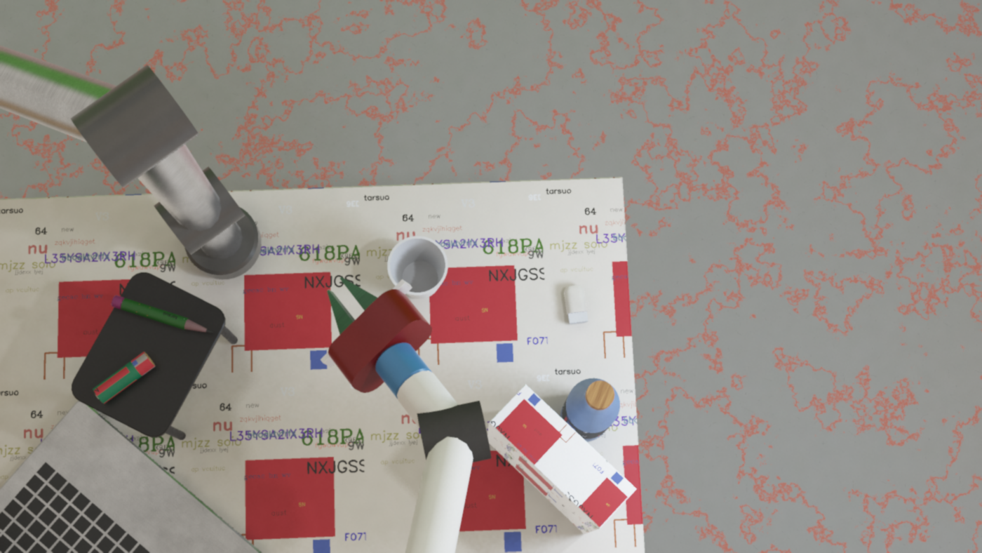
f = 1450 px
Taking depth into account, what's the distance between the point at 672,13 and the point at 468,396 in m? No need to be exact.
1.1
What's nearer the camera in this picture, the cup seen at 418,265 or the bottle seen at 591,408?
bottle
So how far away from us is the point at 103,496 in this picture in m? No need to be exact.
1.7
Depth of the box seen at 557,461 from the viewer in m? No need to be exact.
1.5
